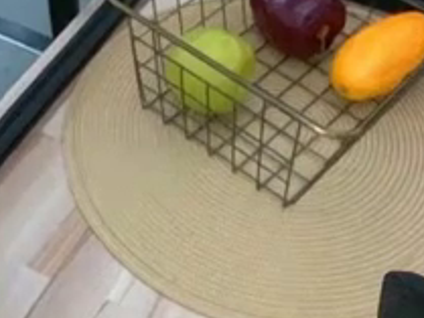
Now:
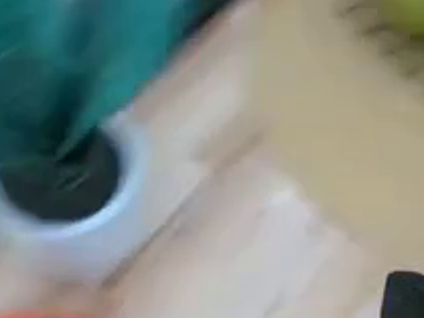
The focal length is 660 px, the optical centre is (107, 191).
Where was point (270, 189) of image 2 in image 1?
[107, 279]
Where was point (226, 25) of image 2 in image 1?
[43, 134]
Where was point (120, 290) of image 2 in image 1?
out of view
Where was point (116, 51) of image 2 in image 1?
out of view
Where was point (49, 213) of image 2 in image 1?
out of view
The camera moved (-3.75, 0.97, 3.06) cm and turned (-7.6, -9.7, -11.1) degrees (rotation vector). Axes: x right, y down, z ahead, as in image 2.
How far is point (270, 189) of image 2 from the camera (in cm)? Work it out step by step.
Same point in image 1: (107, 279)
Lens distortion: small
Without the rotation = (107, 279) rotated by (7.6, 9.7, 11.1) degrees = (210, 201)
Shift in x = 210 - 270 = -60 px
Pixels from centre = 210 - 107 = 103 px
Depth = (focal length * move right - pixels from centre * move ahead) / shift = (660 * (-3.75) - 103 * 3.06) / (-60) = (-2475 - 315.18) / (-60) = -2790.18 / (-60) = 46.5 cm
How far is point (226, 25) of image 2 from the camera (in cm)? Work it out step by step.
Same point in image 1: (43, 134)
Lens distortion: small
Without the rotation = (43, 134) rotated by (7.6, 9.7, 11.1) degrees = (175, 44)
Shift in x = 175 - 226 = -51 px
Pixels from centre = 175 - 107 = 68 px
Depth = (focal length * move right - pixels from centre * move ahead) / shift = (660 * (-3.75) - 68 * 3.06) / (-51) = (-2475 - 208.08) / (-51) = -2683.08 / (-51) = 52.6 cm
